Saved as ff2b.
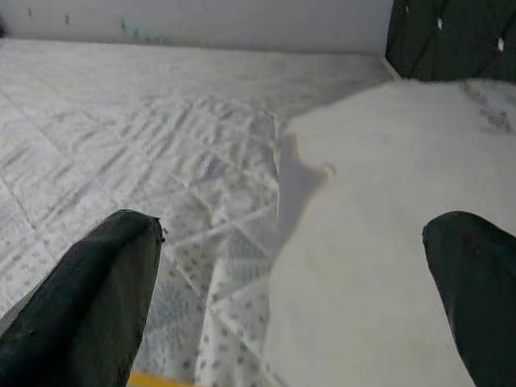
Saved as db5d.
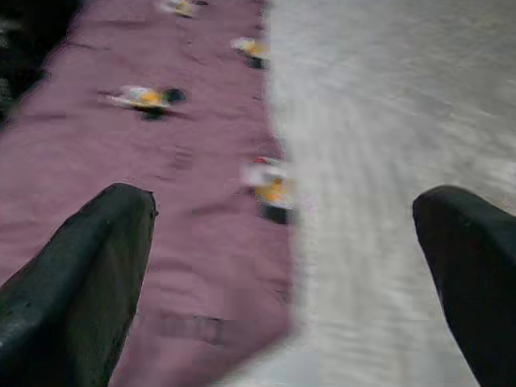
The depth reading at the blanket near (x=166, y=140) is 672 mm.
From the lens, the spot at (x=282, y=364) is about 432 mm away.
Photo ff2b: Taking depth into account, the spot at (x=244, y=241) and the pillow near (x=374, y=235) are 246 mm apart.
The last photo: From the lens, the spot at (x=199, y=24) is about 999 mm away.
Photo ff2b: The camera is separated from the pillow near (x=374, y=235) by 251 mm.
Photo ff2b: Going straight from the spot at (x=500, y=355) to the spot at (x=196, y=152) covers 625 mm.
